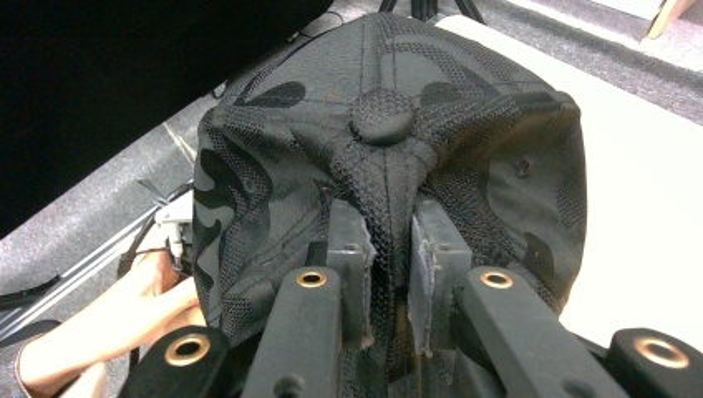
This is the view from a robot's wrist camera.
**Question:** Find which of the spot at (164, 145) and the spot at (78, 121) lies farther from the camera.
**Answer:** The spot at (164, 145).

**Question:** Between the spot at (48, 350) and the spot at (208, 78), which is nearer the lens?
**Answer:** The spot at (48, 350).

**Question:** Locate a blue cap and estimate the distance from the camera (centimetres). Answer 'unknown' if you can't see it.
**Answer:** unknown

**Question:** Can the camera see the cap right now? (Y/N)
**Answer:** Y.

